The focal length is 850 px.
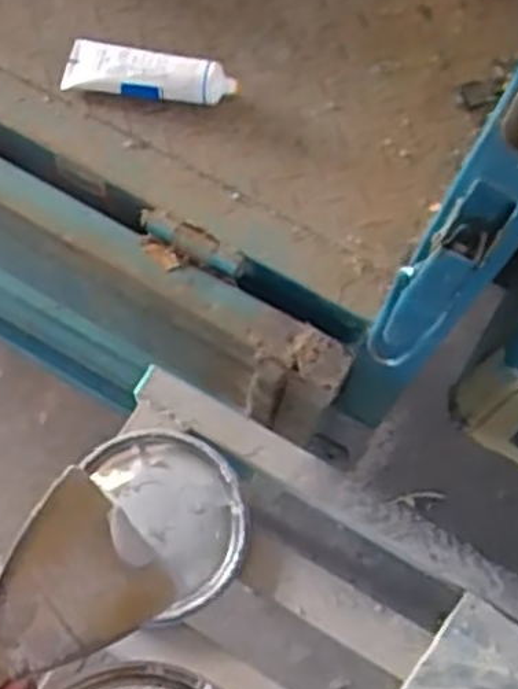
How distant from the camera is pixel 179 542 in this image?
0.636 metres

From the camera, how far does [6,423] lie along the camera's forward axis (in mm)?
1385

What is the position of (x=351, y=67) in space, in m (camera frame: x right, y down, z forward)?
(0.084, -0.256, 0.789)

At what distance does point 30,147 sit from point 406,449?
88.5 cm

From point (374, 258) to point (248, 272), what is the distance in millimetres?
105

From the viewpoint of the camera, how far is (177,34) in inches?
30.61

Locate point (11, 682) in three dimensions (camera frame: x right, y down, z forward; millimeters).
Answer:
(-133, 182, 448)

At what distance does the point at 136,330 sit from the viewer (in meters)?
0.843

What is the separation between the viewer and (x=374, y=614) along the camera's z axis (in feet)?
2.073

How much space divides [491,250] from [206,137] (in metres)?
0.336

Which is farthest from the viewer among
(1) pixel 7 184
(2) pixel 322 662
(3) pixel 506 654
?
(2) pixel 322 662

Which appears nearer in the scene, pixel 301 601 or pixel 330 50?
pixel 301 601

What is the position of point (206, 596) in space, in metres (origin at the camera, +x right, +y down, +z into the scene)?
(-0.039, 0.187, 0.629)

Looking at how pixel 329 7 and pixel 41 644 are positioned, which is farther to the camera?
pixel 329 7

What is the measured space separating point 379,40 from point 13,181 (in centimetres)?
36.6

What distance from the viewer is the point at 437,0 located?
2.703 feet

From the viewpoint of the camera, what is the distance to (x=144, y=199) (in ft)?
2.362

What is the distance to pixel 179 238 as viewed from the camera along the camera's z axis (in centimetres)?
70.4

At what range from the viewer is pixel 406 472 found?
1417mm

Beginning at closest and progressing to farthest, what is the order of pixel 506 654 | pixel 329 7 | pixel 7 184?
pixel 506 654 → pixel 7 184 → pixel 329 7

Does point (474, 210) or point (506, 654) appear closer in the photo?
point (474, 210)

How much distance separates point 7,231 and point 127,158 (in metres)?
0.143

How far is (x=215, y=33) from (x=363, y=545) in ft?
2.715
